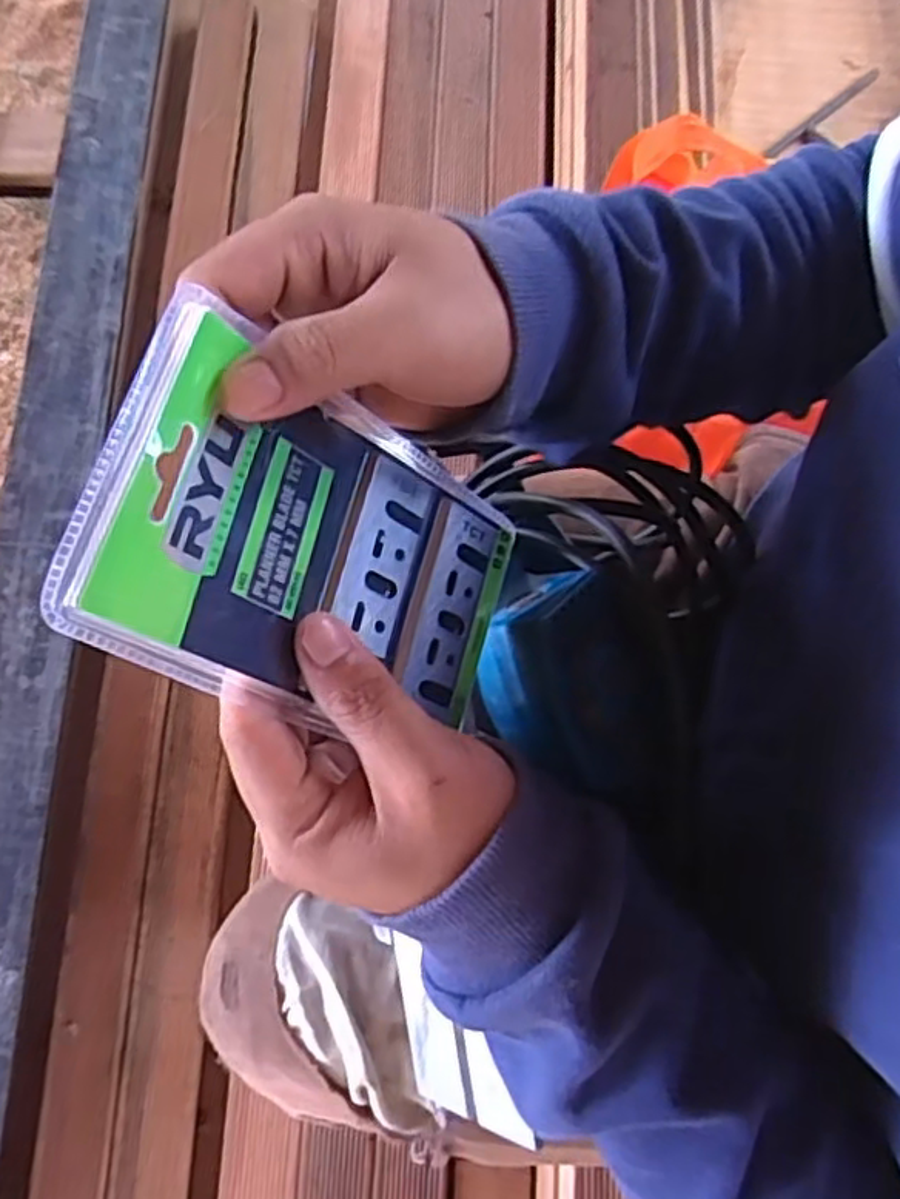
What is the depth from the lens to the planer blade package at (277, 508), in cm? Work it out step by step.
Opposite edges: (98, 457), (488, 630)
Real size parallel to the image plane ~ 13.5 cm
Size in pixels = sqrt((488 - 98)**2 + (630 - 457)**2) = 427 px
Focal length ~ 870 px
Distance = focal length * real size / size in pixels = 870 * 13.5 / 427 = 27.5 cm
